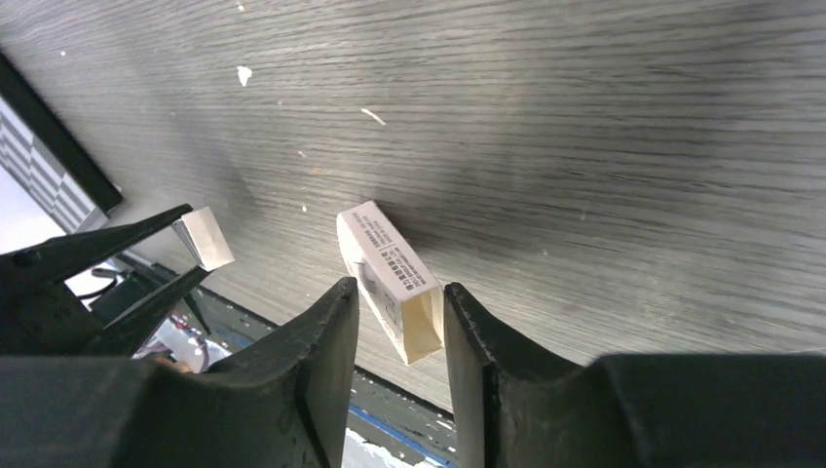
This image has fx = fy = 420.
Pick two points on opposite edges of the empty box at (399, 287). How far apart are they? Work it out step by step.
Actual size ≈ 6.0 cm
Edges: (350, 208), (438, 349)
Apparent size = √((438 - 350)² + (349 - 208)²) = 166 px
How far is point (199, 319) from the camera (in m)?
0.459
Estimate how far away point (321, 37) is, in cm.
13.1
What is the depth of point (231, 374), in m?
0.066
